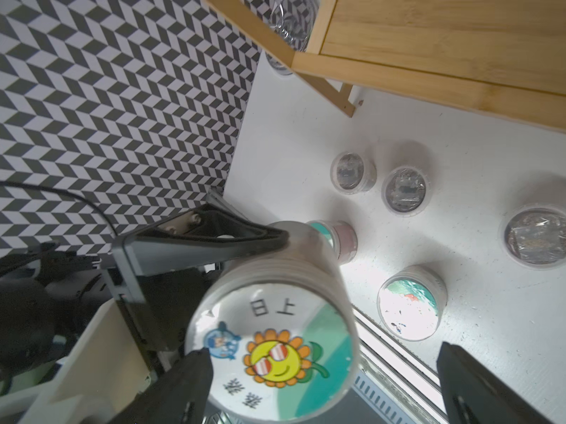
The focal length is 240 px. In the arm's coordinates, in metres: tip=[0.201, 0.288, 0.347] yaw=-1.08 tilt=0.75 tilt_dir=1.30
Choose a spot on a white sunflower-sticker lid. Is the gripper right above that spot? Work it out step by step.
White sunflower-sticker lid: at (274, 352)
Going straight down, the gripper lands at: (338, 336)
Offset right in the picture ~ -0.028 m
Offset up in the picture ~ -0.009 m
Picture right, in the arm's axes = (cos(yaw), sin(yaw)) = (cos(-1.08), sin(-1.08)) = (0.471, -0.882)
Picture up, in the arm's axes = (-sin(yaw), cos(yaw)) = (0.882, 0.471)
Move = offset right * picture right + offset up * picture up = -0.028 * (0.471, -0.882) + (-0.009) * (0.882, 0.471) = (-0.021, 0.020) m
Goal = tip + move = (0.201, 0.288) + (-0.021, 0.020) = (0.180, 0.308) m
Length of the move = sqrt((-0.021)**2 + 0.020**2) = 0.029 m
Lined up (within 0.02 m)? 0.029 >= 0.02, so no
